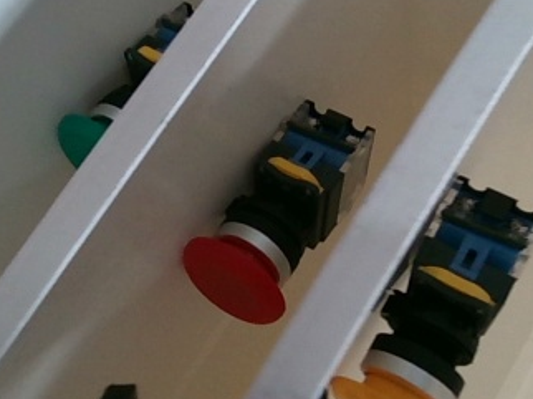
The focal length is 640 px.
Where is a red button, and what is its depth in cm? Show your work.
Position in the image: (234, 277)
Edge pixels: (191, 241), (282, 313)
Size in pixels = sqrt((282 - 191)^2 + (313 - 241)^2) = 116 px
Real size ≈ 3.9 cm
Depth = focal length * real size / size in pixels = 640 * 3.9 / 116 = 21.5 cm
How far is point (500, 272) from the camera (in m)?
0.19
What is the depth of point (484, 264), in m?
0.20
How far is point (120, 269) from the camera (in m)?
0.18
